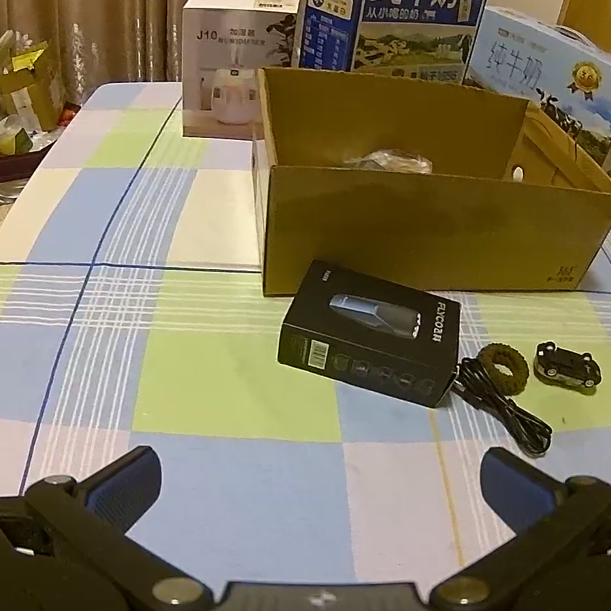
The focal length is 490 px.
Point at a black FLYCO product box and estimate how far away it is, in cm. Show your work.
Location: (380, 336)
Edges: (289, 308), (457, 358)
Apparent size = sqrt((457 - 289)**2 + (358 - 308)**2) = 175 px
Real size ~ 12.7 cm
Distance = focal length * real size / apparent size = 490 * 12.7 / 175 = 35.6 cm
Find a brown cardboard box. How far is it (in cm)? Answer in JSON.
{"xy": [32, 91], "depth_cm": 87.7}
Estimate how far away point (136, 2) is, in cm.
121.4
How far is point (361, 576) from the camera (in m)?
0.27
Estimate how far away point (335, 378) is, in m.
0.37
